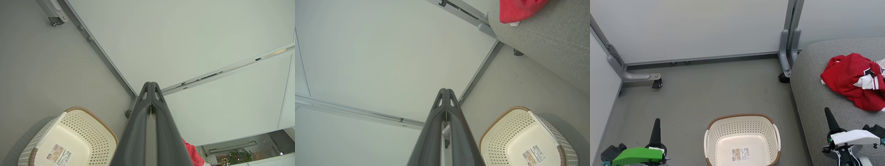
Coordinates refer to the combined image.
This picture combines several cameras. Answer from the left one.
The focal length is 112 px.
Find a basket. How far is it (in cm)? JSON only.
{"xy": [101, 138], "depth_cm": 53.2}
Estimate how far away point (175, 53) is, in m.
0.780
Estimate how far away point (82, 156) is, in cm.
50.2
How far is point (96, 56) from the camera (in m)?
0.837
